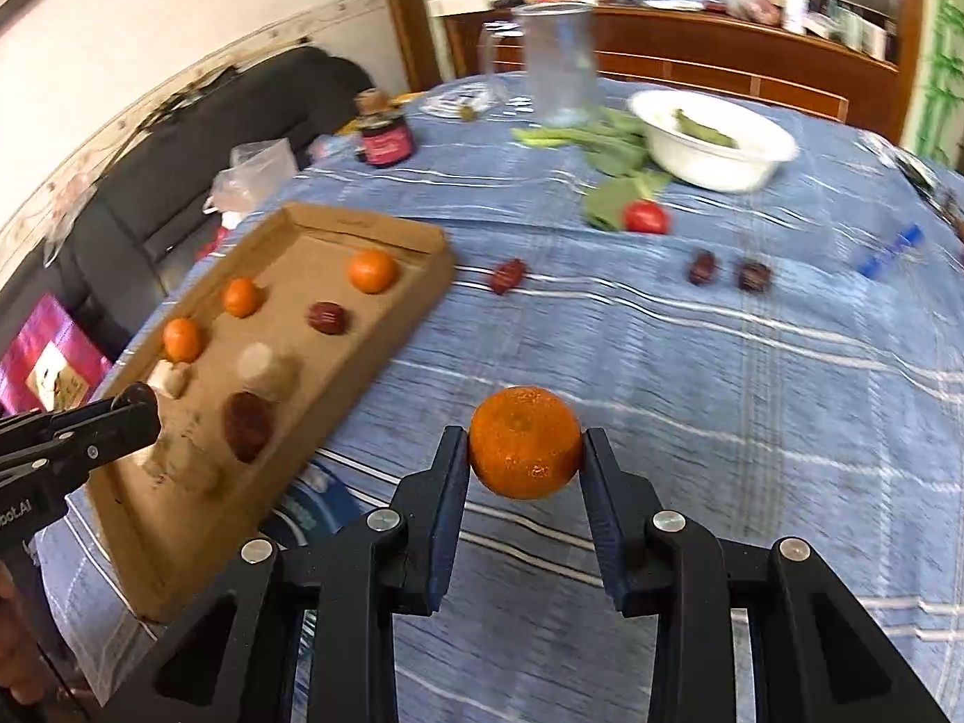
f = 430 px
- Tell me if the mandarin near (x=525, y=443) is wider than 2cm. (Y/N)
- Y.
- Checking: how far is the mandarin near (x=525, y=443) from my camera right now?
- 11.0cm.
